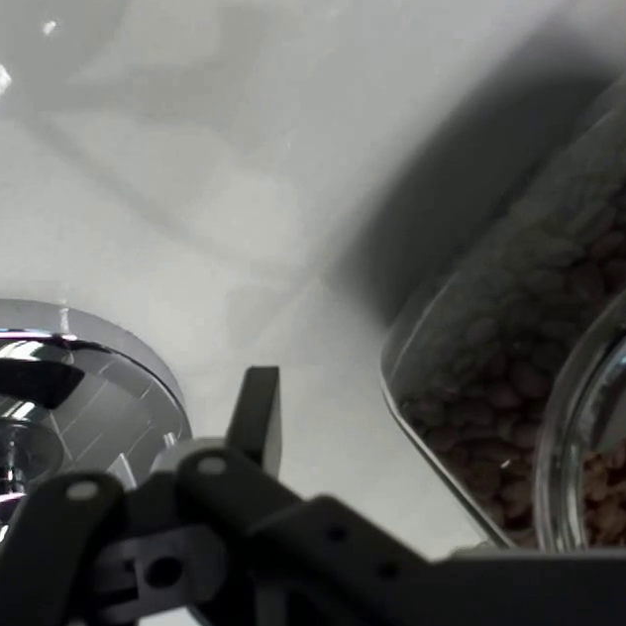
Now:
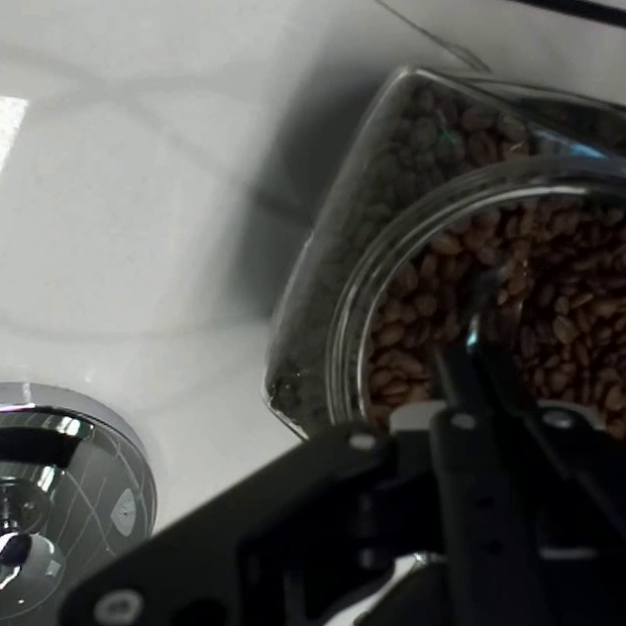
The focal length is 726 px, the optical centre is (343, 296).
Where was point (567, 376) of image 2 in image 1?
out of view
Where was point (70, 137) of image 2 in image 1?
[241, 25]
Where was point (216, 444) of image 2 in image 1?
hidden
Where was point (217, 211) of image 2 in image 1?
[364, 168]
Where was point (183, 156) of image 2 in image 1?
[355, 91]
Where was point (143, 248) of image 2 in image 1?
[269, 187]
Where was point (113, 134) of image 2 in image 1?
[290, 38]
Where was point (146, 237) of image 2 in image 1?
[277, 175]
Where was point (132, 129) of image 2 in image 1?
[312, 39]
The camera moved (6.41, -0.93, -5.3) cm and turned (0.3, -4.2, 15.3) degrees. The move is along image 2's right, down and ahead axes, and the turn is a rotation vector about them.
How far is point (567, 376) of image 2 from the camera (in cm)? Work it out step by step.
Same point in image 1: out of view, so can't triangulate
Estimated depth ≈ 28.1 cm
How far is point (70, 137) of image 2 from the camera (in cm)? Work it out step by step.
Same point in image 1: (241, 25)
Lens distortion: small
Corrected for the turn = (241, 25) rotated by (-0.3, 4.2, -15.3) degrees = (228, 61)
Disparity in x = 228 - 70 = 158 px
Pixels from centre = 228 - 343 = -115 px
Depth = (focal length × move right - pixels from centre × move ahead) / disparity = (726 × 6.41 - (-115) × (-5.3)) / 158 = (4653.66 - 609.5) / 158 = 4044.16 / 158 = 25.6 cm
